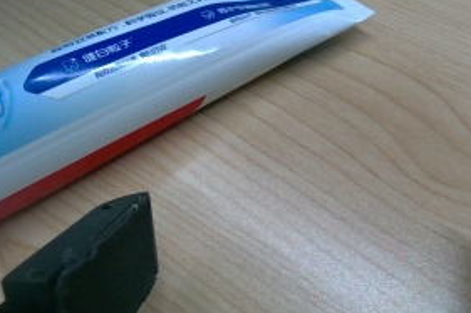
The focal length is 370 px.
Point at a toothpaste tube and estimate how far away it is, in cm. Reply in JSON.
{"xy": [46, 119], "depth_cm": 10.5}
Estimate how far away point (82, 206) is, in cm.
12.1
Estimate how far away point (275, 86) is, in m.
0.143
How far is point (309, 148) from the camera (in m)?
0.127
